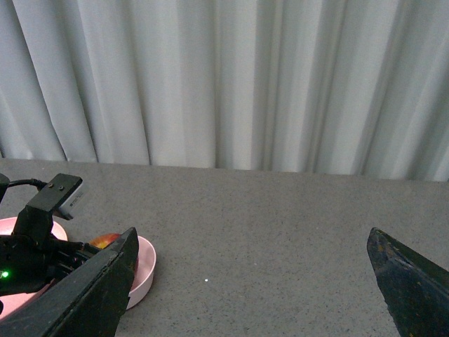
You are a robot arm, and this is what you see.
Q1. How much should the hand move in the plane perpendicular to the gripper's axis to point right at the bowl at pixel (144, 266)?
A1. left 13.3 centimeters and down 27.4 centimeters

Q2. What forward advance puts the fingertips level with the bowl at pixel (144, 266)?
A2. 22.4 centimeters

